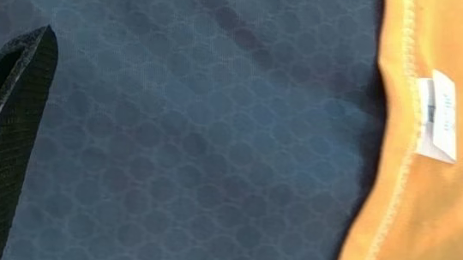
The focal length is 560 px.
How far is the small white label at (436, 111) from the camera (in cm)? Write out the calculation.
Actual span: about 2.7 cm
Edge pixels: (436, 159), (437, 71)
Apparent span = sqrt((437 - 436)^2 + (159 - 71)^2) = 88 px
Distance = focal length * actual span / apparent span = 560 * 2.7 / 88 = 17.2 cm
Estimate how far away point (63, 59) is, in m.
0.16
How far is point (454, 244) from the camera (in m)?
0.16
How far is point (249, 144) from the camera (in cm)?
16.4
